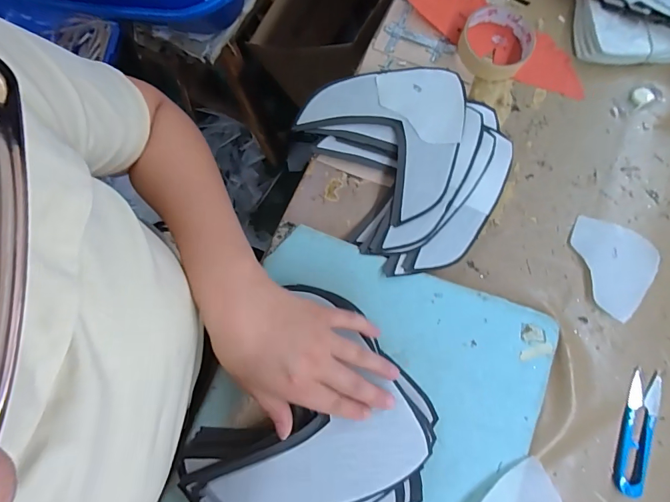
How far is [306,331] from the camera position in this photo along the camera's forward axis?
298 mm

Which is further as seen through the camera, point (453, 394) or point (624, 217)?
point (624, 217)

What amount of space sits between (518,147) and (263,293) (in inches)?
13.37

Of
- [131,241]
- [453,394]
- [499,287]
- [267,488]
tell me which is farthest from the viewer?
[499,287]

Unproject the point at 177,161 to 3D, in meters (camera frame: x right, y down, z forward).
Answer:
(-0.133, -0.076, 0.335)

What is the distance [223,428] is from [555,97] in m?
0.509

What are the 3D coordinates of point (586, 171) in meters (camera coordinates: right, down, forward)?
(0.281, -0.089, 0.437)

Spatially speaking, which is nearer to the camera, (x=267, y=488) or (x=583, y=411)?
(x=267, y=488)

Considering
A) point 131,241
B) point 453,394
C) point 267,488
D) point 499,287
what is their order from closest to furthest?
point 131,241 < point 267,488 < point 453,394 < point 499,287

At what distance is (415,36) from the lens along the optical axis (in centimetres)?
47.3

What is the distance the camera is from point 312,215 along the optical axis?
442mm

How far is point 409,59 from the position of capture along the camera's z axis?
47.4 cm

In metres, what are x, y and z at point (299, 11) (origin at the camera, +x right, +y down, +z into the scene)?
(-0.084, -0.571, 0.940)

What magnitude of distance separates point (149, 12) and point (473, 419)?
0.705 m

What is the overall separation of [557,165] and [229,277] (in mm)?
379

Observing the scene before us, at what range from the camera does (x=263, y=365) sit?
0.285 metres

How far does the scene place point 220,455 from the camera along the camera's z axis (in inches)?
13.84

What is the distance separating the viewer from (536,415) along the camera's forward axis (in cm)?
36.7

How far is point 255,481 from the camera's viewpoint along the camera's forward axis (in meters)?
0.331

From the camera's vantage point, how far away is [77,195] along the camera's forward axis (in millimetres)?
213

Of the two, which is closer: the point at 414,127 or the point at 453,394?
the point at 453,394

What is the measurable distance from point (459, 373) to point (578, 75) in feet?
1.227

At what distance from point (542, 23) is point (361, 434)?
51.7cm
